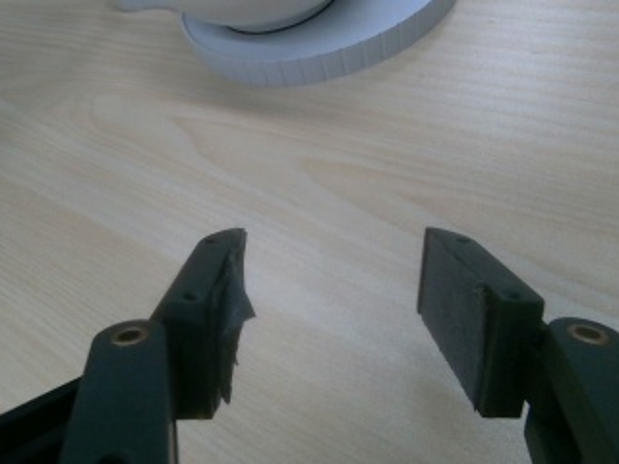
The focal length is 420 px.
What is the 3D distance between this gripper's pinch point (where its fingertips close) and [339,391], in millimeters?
49

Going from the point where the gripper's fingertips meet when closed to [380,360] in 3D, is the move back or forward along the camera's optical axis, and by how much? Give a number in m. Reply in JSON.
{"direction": "forward", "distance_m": 0.023}

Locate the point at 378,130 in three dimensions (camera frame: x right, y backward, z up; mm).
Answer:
(30, -187, 45)

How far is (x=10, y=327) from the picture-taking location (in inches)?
6.90

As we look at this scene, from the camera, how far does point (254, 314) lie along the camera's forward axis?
0.491 feet

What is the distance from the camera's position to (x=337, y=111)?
19.9cm

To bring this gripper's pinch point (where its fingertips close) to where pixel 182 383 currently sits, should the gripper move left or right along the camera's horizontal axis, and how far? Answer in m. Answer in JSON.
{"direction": "left", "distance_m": 0.027}

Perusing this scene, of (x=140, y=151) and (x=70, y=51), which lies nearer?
(x=140, y=151)

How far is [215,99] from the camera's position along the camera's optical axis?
0.23 m

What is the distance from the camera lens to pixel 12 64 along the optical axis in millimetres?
299

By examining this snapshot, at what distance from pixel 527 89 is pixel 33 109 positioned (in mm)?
281

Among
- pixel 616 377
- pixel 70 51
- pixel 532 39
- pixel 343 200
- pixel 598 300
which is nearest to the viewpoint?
pixel 616 377

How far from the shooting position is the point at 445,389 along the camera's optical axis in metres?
0.13

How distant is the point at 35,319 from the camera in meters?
0.17

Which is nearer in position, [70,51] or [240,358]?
[240,358]

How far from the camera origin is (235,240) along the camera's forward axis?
0.310 ft

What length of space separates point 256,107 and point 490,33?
119 millimetres

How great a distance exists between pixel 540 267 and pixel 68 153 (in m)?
0.23

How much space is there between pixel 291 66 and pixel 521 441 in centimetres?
18.0

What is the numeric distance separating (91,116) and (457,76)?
0.20 metres

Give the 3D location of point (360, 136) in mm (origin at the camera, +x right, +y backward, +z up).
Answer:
(23, -187, 42)

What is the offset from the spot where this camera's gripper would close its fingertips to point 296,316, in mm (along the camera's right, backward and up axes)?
(-10, -37, -23)

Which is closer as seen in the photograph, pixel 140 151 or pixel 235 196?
pixel 235 196

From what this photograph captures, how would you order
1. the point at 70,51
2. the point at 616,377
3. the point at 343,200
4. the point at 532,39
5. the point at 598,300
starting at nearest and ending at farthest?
the point at 616,377 → the point at 598,300 → the point at 343,200 → the point at 532,39 → the point at 70,51

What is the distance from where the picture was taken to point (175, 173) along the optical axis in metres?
0.20

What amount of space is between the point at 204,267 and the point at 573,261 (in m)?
0.12

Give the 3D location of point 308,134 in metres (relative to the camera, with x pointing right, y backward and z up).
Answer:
(-0.001, -0.195, 0.045)
